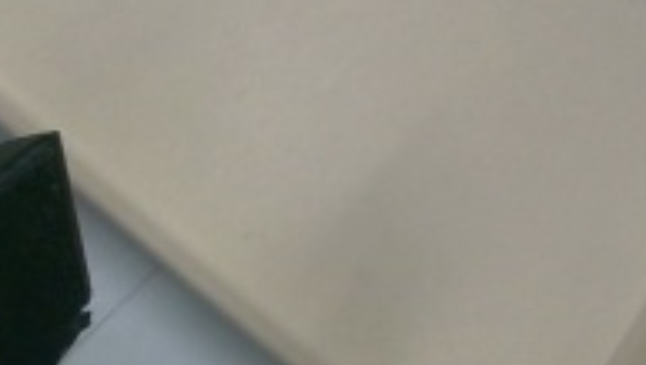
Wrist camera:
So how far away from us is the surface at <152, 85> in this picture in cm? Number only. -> 20.2
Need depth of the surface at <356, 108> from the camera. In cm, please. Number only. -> 20.4
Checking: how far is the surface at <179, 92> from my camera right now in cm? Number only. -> 20.2
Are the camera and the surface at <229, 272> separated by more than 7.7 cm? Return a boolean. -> true
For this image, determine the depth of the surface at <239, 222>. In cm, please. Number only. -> 18.6
